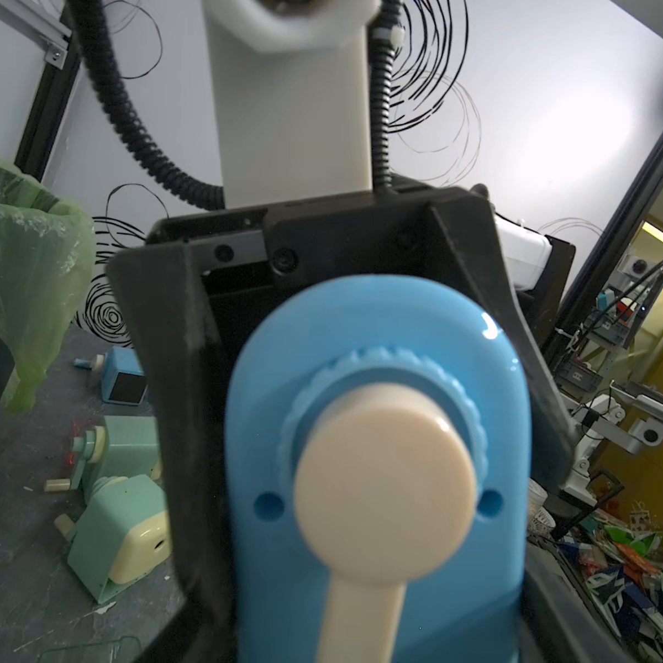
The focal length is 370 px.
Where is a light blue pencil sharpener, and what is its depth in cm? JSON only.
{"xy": [377, 424], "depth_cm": 5.5}
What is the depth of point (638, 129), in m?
0.696
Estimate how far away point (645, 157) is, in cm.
70.4
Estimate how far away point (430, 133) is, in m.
0.690
